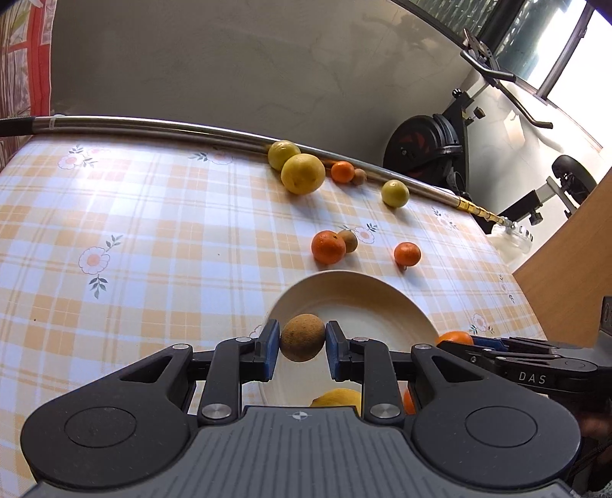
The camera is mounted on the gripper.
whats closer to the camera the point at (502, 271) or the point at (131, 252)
the point at (131, 252)
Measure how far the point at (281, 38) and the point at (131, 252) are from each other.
49.4 in
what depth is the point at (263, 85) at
46.6 in
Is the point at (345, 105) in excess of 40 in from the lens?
yes
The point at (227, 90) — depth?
46.0 in
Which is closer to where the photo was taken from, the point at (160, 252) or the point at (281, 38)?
the point at (160, 252)
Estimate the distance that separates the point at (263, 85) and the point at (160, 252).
49.1 in
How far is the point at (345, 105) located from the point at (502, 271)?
47.2 in
